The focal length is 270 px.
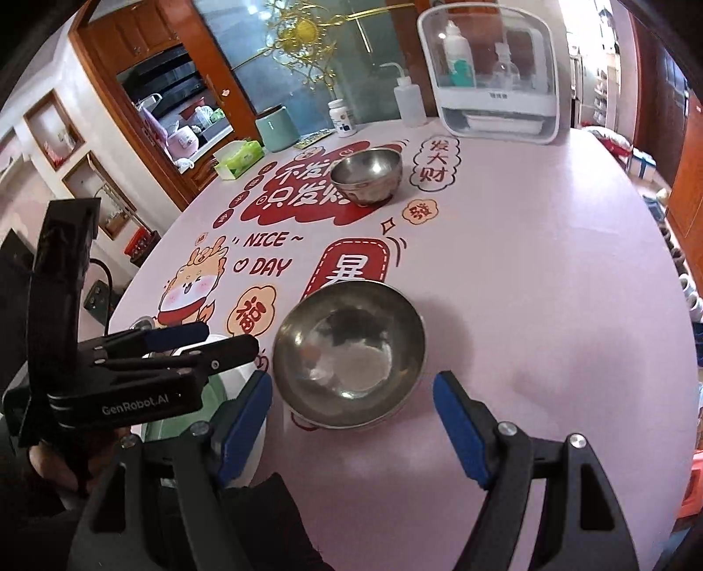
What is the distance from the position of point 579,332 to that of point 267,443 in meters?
0.328

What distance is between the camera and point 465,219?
1.033ft

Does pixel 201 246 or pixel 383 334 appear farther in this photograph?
pixel 201 246

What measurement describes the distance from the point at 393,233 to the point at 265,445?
293 millimetres

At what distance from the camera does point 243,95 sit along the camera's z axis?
25.32 inches

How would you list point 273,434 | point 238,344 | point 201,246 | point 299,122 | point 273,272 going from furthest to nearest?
point 299,122, point 201,246, point 273,272, point 273,434, point 238,344

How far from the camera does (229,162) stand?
2.116ft

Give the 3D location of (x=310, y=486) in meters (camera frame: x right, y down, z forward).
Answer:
(-0.038, 0.165, 0.198)

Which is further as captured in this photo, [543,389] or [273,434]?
[273,434]

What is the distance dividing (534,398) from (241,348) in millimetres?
231

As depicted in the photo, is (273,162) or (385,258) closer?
(385,258)

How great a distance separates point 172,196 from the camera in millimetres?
1226

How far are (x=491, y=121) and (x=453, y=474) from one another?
558 millimetres

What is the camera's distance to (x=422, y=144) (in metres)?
0.465

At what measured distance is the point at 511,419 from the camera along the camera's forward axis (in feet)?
0.588

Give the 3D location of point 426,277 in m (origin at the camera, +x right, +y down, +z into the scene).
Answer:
(0.081, -0.027, 0.285)

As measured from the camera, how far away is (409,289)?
28.3cm

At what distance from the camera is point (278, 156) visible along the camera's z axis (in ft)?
2.201

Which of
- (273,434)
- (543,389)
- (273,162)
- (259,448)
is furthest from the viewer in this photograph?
(273,162)

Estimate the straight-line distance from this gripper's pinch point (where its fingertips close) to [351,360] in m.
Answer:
0.096

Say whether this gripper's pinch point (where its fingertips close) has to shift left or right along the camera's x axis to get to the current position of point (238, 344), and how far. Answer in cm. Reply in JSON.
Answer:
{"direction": "left", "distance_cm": 7.2}

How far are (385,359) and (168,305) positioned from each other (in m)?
0.435

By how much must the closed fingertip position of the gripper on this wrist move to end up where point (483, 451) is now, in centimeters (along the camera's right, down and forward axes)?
(3.8, 0.9, -6.4)

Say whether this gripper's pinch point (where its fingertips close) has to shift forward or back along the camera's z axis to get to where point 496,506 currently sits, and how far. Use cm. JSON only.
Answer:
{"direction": "back", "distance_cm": 8.6}

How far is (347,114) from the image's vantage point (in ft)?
1.799

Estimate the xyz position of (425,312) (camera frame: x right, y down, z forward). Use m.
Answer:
(0.073, 0.009, 0.262)

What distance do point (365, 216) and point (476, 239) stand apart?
0.533 ft
